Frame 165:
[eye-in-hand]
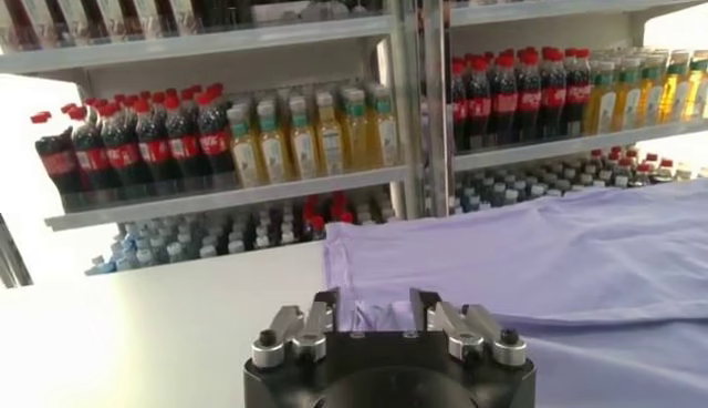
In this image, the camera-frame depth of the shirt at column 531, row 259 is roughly 35.0 centimetres.
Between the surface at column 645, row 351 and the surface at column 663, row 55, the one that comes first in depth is the surface at column 645, row 351.
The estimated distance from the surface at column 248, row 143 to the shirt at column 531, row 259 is 72.0 centimetres.
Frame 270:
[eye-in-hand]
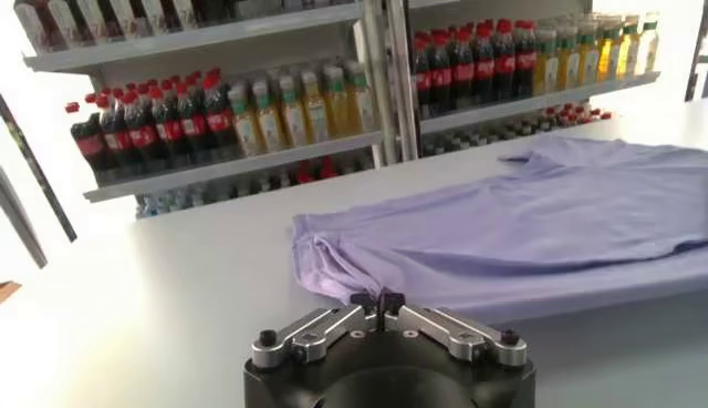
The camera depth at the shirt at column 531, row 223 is 39.5 centimetres.
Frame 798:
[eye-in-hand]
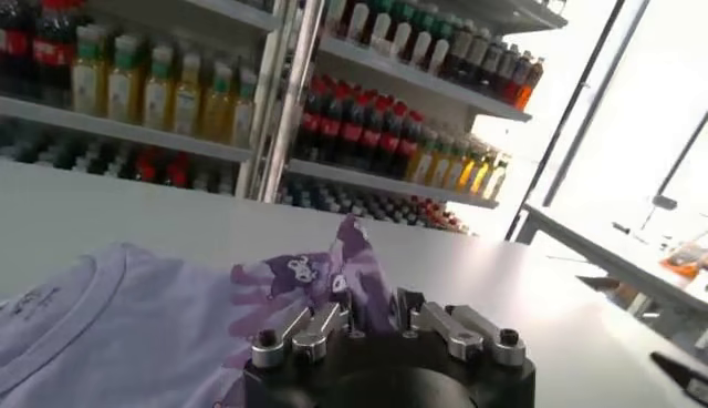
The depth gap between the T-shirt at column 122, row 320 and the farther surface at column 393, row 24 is 82.6 centimetres.
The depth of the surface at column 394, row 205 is 150.6 centimetres.
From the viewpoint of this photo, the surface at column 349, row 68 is 139.5 centimetres away.
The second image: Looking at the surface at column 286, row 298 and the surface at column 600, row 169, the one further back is the surface at column 600, row 169.
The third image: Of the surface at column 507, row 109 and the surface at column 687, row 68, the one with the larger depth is the surface at column 687, row 68.
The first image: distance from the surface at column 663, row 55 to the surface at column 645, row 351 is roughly 111.2 centimetres
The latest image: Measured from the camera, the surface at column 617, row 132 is 259.4 centimetres away.
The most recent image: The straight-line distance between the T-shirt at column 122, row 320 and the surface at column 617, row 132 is 316.6 centimetres.
